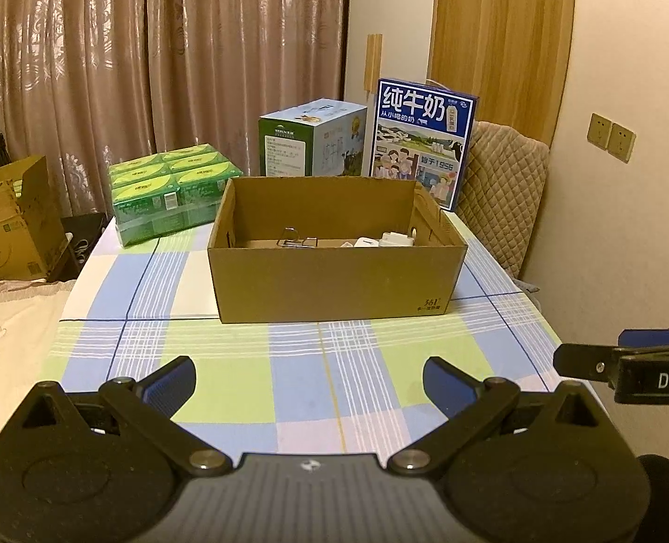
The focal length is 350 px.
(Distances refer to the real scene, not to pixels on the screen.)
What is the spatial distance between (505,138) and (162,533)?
1031mm

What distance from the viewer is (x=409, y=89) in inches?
26.86

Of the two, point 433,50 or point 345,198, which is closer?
point 345,198

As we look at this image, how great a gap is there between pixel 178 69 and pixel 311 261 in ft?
4.451

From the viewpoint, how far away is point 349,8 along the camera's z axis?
120.6cm

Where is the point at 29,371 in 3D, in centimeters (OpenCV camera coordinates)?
(-75.6, 25.2, 59.4)

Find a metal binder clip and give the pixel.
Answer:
(294, 239)

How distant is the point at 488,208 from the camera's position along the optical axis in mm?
938

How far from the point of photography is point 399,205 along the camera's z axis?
0.627 meters

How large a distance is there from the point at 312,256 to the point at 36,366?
78.8 cm

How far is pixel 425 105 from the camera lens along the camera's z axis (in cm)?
68.5

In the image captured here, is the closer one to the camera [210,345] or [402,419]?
[402,419]

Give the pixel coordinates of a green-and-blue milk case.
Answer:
(312,139)

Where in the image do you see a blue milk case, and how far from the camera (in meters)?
(422, 139), 0.734 meters

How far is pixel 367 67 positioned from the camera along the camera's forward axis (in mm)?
1083

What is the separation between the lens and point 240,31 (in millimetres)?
1200

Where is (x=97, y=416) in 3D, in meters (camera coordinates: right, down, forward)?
(-0.063, 0.039, 0.072)

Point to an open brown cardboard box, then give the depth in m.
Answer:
(336, 281), 0.445 m

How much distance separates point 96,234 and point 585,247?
1953 mm

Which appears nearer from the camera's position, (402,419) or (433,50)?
(402,419)

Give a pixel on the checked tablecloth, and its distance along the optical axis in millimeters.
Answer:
(301, 379), 410 millimeters

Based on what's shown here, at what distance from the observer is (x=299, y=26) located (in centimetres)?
124.5
